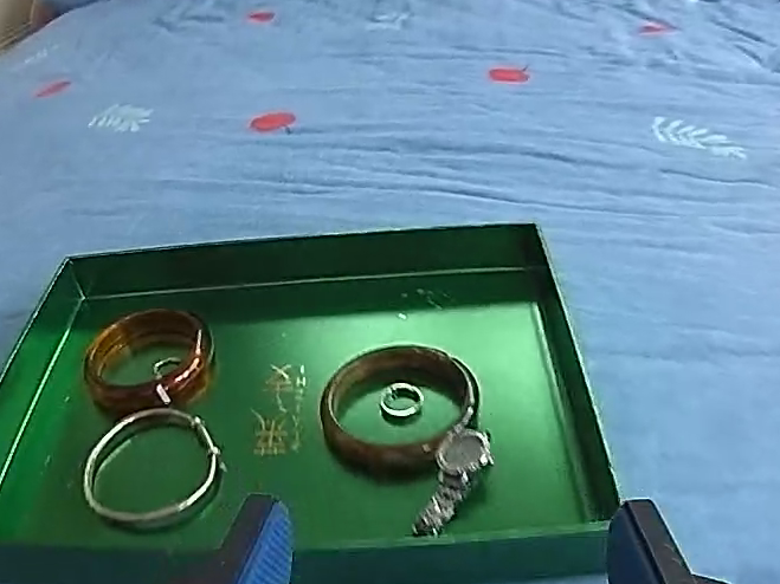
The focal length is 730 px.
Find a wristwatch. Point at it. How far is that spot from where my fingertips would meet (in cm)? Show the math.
Where the fingertips would meet: pixel (456, 523), depth ~ 12.9 cm
Wristwatch: pixel (463, 453), depth ~ 30.9 cm
Forward = object depth - fingertip depth = 30.9 - 12.9 = 18.0 cm
Right of the fingertips ~ 0.4 cm
Down from the fingertips ~ 2.0 cm
Straight-line distance = sqrt(forward**2 + right**2 + down**2) = sqrt(18.0**2 + 0.4**2 + 2.0**2) = 18.1 cm
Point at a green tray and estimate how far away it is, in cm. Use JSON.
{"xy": [291, 309], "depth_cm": 42.0}
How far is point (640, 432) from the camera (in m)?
0.343
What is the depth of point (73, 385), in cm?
37.2
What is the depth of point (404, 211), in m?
0.513
